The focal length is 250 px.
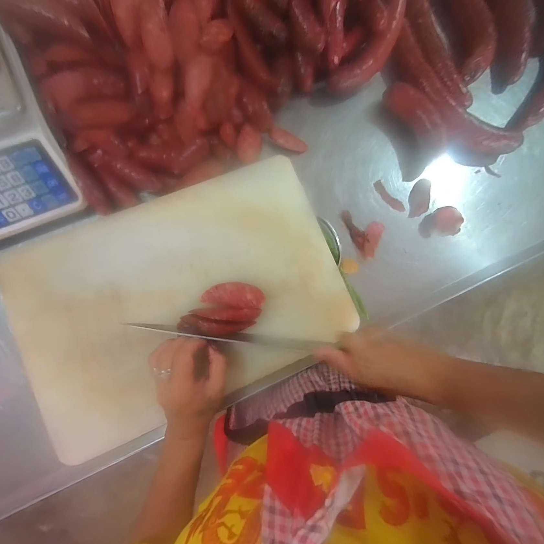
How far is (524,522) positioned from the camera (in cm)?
13.1

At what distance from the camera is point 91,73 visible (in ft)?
1.054

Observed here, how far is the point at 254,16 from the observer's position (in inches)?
13.84

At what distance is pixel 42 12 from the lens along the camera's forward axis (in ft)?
1.009

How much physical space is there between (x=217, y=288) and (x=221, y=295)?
0.46 inches

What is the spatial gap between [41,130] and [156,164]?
0.132m

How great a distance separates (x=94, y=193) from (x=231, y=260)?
211 mm

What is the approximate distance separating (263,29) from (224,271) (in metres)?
0.356

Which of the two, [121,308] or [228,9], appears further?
[228,9]

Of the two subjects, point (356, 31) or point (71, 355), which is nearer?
point (71, 355)

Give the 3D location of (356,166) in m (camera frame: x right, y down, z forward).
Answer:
(0.144, -0.179, 0.419)

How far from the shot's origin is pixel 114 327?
336 mm

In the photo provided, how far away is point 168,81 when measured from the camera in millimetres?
342

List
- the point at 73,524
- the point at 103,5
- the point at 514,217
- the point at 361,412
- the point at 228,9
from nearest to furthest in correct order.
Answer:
the point at 361,412
the point at 103,5
the point at 228,9
the point at 514,217
the point at 73,524

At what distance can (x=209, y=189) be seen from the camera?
367 millimetres

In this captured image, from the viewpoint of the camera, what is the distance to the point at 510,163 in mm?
438

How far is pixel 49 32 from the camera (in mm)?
314

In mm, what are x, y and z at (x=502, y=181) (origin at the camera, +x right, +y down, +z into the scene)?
(415, -163, 443)

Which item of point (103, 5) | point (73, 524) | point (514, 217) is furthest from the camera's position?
point (73, 524)

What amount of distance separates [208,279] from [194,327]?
7.2 centimetres

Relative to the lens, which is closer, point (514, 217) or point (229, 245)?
point (229, 245)

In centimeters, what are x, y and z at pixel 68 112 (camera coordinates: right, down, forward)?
(-26.4, -20.7, 31.9)

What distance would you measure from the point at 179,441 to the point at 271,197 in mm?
334
